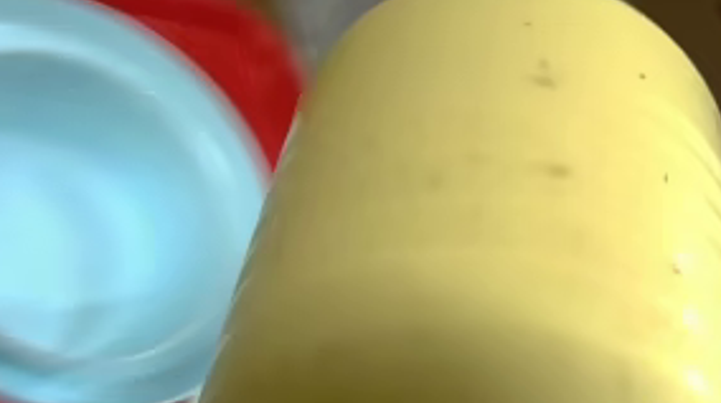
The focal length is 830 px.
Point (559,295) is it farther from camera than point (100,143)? no
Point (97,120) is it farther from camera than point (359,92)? yes
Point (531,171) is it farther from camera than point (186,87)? no
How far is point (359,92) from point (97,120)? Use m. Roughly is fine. The estimated distance from point (97,120) to point (359,92) is 0.31 m.
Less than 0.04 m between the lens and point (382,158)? no
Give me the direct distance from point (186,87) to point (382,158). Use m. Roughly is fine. Measured in 3D, the distance from point (186,87) to point (382,158) is 0.34 m.
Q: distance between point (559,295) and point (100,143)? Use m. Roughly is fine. Measured point to point, point (559,295) and point (100,143) are 0.34 m apart.
